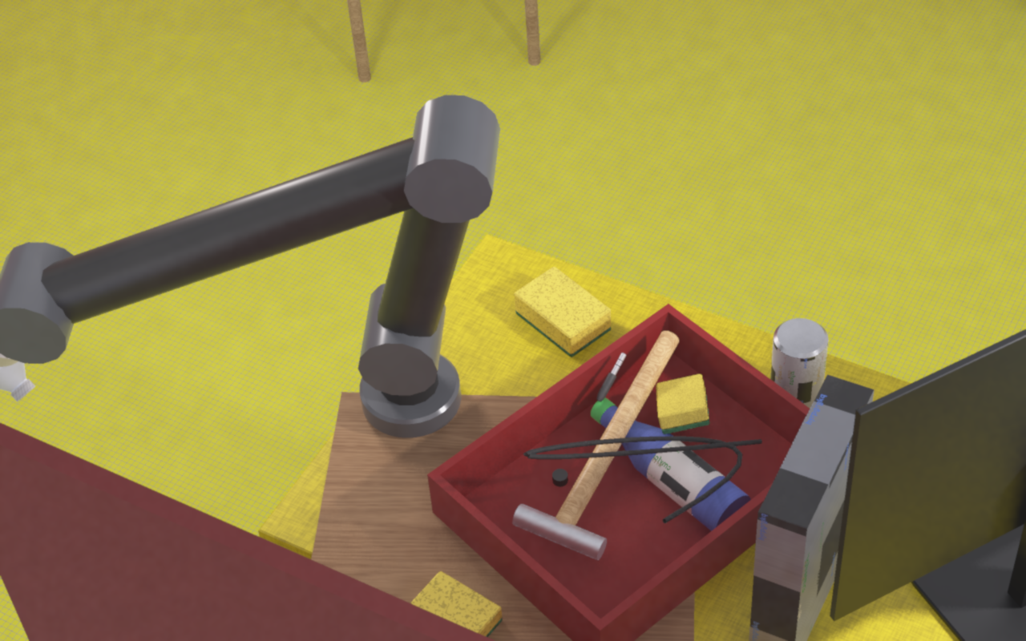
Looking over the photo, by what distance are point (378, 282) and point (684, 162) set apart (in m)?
0.70

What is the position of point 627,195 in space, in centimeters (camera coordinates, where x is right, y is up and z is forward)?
(23.6, 25.9, 385.8)

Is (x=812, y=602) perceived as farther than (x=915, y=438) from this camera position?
Yes

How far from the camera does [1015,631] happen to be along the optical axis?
2101mm

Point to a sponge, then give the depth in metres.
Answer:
(459, 604), 2.144 metres

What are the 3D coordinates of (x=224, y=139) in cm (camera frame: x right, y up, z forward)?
(-62.6, 39.3, 404.4)

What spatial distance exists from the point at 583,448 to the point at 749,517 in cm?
25.5

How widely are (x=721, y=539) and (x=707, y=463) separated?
121 millimetres

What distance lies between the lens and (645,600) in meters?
2.09

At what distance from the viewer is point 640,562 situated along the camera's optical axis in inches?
86.61

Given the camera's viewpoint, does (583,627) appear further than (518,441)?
No

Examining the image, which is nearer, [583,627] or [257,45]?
[583,627]

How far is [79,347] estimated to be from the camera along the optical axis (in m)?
3.65

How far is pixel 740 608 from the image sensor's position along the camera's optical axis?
215.3 centimetres

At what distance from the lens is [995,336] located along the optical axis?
3.54 metres

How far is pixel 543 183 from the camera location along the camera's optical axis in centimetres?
389.6

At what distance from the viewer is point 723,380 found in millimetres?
2356

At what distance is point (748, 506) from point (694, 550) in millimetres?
89
